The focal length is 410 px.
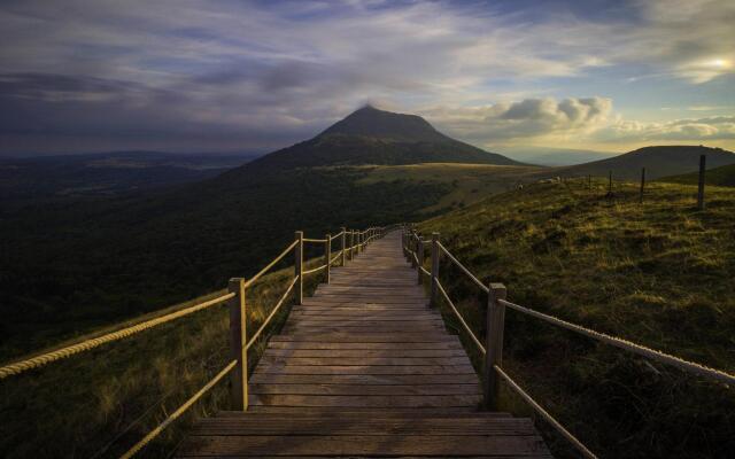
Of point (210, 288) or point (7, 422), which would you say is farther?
point (210, 288)

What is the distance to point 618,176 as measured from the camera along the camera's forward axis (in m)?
68.9

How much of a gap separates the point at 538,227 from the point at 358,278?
7.15m

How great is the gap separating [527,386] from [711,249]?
226 inches

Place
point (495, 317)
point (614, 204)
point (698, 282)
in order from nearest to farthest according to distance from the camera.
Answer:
point (495, 317), point (698, 282), point (614, 204)

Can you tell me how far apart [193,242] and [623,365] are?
7227 cm

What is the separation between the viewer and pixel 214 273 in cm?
4928

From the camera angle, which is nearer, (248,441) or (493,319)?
(248,441)

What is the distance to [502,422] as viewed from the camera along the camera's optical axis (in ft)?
10.7

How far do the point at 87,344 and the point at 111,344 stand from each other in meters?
11.8

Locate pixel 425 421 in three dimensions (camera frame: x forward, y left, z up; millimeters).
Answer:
(3291, -465, -1543)

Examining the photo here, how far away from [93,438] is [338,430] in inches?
150

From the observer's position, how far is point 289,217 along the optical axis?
79812 mm

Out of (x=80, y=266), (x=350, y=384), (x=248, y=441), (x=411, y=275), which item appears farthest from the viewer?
(x=80, y=266)

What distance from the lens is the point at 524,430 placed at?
10.4 ft

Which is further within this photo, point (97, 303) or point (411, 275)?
point (97, 303)

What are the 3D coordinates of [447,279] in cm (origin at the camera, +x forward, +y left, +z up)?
(1023, -199, -125)

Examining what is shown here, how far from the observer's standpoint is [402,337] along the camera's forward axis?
5883mm

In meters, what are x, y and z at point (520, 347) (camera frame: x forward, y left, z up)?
(6.04, -2.26, -1.73)

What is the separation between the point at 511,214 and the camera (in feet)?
67.4

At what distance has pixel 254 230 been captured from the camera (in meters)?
73.2

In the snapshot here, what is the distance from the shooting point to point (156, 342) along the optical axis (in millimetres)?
10891

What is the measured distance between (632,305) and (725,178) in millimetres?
28303
